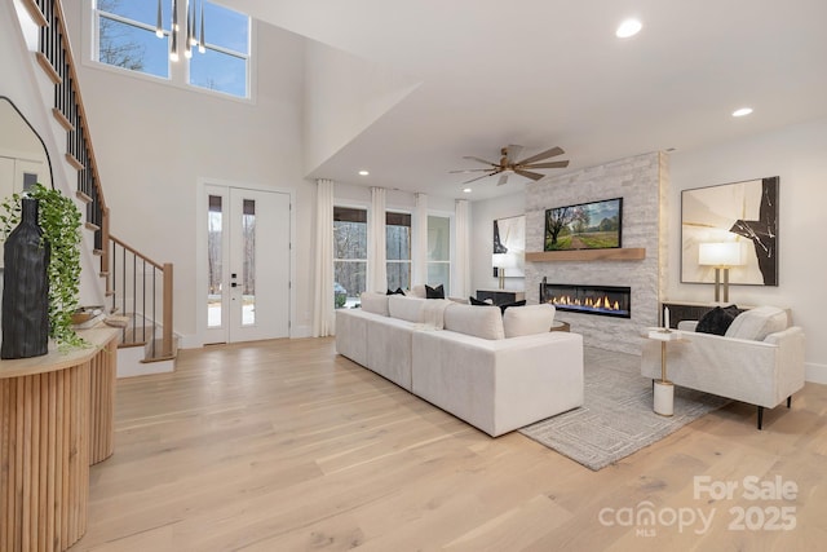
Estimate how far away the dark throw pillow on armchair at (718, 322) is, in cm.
303.5
